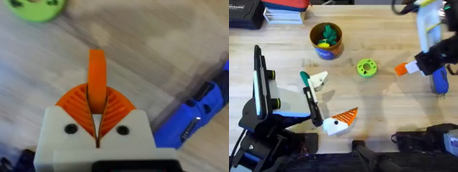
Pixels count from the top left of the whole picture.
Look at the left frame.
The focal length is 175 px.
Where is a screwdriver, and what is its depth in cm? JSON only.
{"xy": [207, 103], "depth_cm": 28.8}
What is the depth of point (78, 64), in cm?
30.2
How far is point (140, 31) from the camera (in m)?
0.284
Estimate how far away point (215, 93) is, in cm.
28.4
